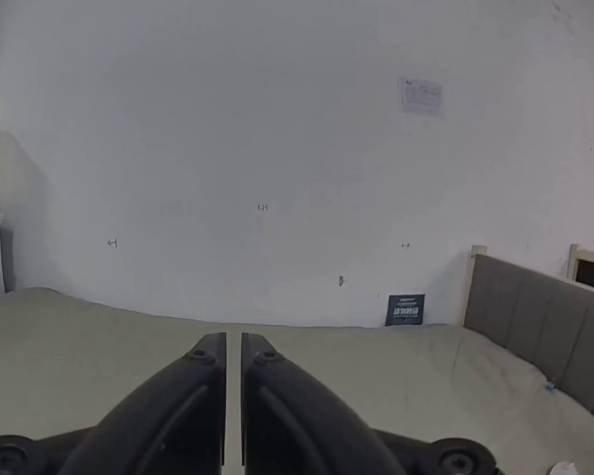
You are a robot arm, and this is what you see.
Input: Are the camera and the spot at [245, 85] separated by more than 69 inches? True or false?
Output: false
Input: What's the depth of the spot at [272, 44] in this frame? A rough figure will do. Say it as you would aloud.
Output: forty-five inches
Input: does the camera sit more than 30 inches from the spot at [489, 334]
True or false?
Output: true
